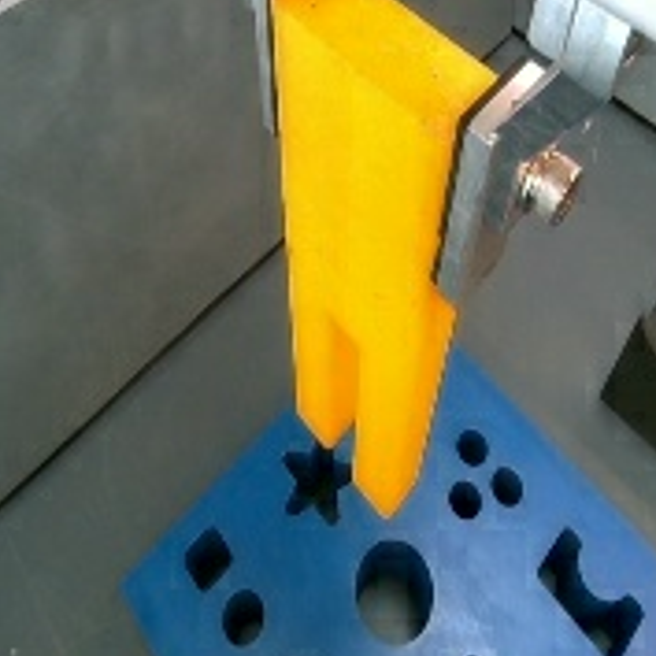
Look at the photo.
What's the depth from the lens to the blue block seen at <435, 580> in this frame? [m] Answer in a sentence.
I'd estimate 0.318 metres.
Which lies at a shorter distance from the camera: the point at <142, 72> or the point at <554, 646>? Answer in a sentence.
It's the point at <554, 646>.
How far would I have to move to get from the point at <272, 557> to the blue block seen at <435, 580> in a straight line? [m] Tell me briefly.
Around 0.090 metres, point to point.
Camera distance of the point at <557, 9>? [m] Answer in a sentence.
I'd estimate 0.091 metres.
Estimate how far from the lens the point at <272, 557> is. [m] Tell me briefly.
0.326 metres or so.
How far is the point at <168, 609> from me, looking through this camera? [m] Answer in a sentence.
It's roughly 0.315 metres from the lens.
